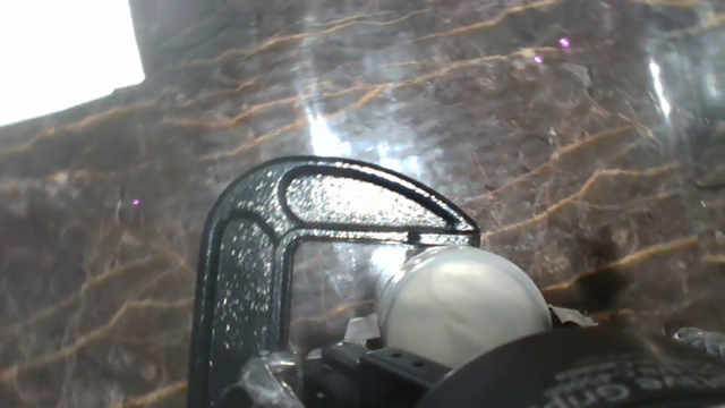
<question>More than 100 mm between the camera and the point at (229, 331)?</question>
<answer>Yes</answer>
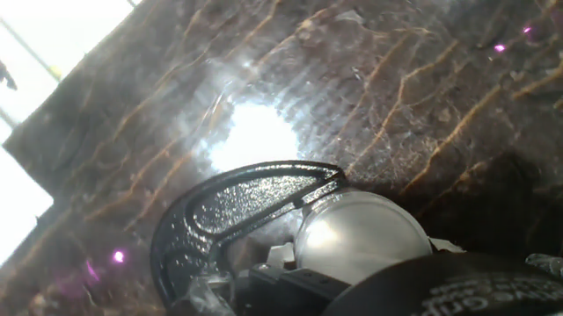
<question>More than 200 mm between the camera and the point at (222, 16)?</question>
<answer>Yes</answer>
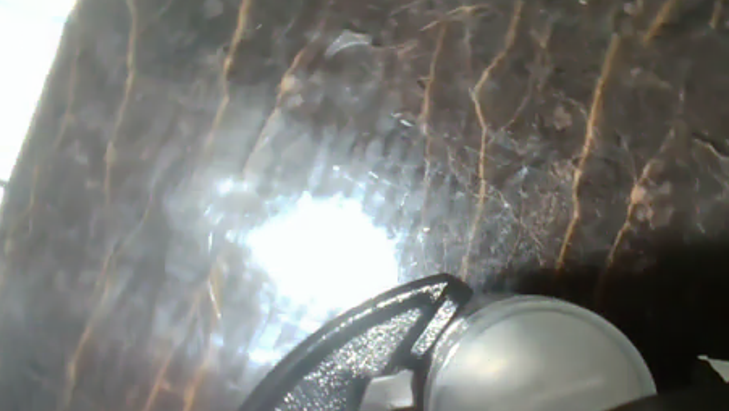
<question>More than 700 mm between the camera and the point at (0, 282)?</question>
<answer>No</answer>
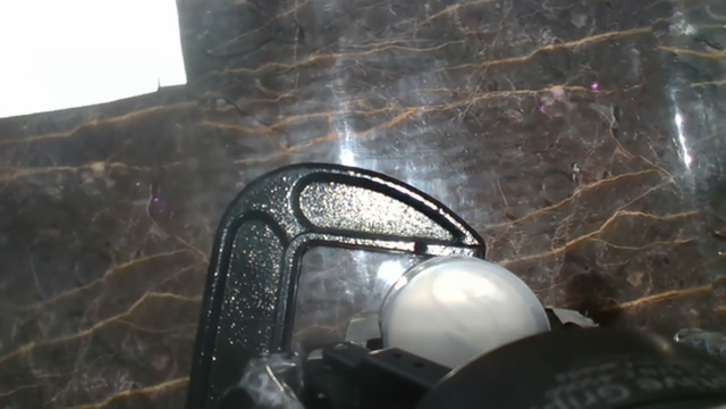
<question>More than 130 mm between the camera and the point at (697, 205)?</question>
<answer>Yes</answer>
